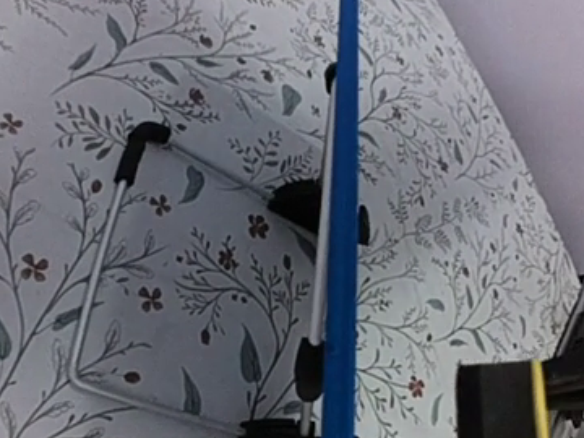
Report the depth difference of the point at column 523, row 203 with respect to the point at column 265, row 148. (in centimeters)
30.4 centimetres
which one is more distant the point at column 479, row 417 or the point at column 271, row 245
the point at column 271, row 245
Work out how far the point at column 382, row 307 is from the camera's viewpoint. (in centimeters)
39.3 centimetres
Which is further into the scene, the point at column 101, row 419 or the point at column 96, row 145?
the point at column 96, row 145
